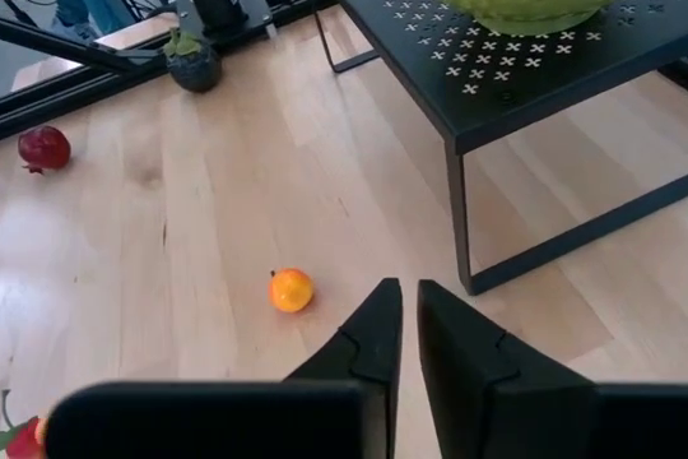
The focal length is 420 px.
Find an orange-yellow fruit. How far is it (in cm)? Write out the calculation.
Position in the image: (291, 282)
Edges: (269, 290), (312, 290)
Apparent size = 312 - 269 = 43 px
Real size ≈ 3.1 cm
Depth = focal length * real size / apparent size = 420 * 3.1 / 43 = 30.3 cm
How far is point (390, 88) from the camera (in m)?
0.442
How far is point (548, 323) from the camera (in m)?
0.271
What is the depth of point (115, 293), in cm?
35.8
